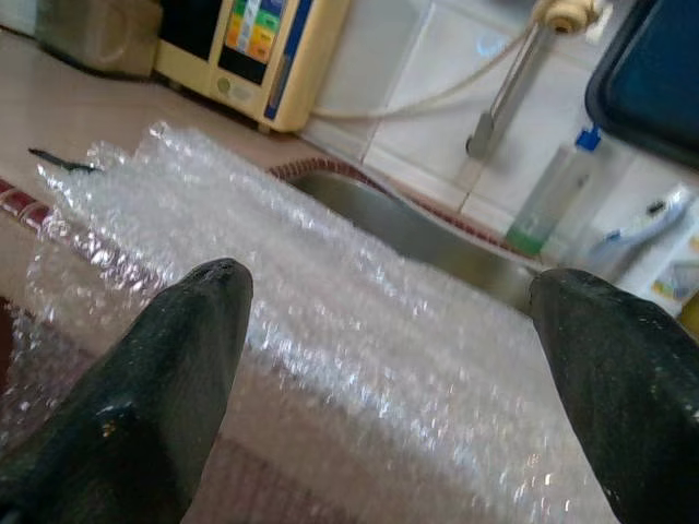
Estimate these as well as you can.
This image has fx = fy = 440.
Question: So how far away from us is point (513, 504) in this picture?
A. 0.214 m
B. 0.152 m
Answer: A

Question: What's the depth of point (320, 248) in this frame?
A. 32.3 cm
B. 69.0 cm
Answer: A

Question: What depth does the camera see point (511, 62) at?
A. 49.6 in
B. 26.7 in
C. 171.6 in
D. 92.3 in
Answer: B

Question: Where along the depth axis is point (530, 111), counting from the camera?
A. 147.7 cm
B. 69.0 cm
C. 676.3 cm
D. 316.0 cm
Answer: B

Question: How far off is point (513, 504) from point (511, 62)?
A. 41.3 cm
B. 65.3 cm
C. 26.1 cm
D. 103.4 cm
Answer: B

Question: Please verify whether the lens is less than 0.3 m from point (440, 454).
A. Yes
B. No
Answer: A

